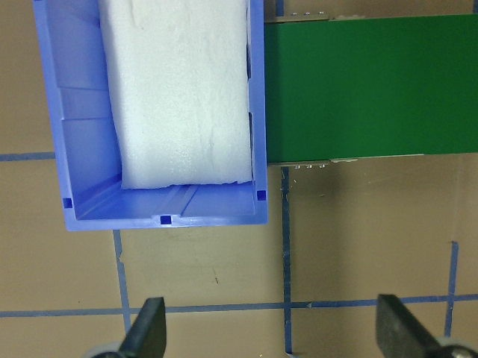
<question>How far does the white foam @ (176, 61) sit to either side of the jaws? I need it in cm. Number only. Count right as positive.</question>
<answer>-9.1</answer>
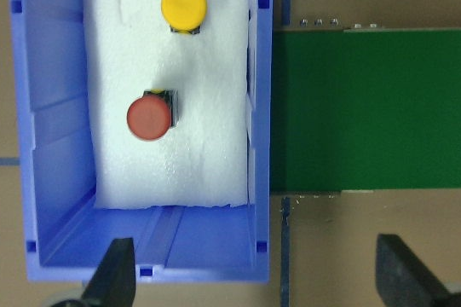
<question>How far does the white foam @ (195, 166) sit to either side of the jaws? I need it in cm. Number only. Positive means right.</question>
<answer>-4.2</answer>
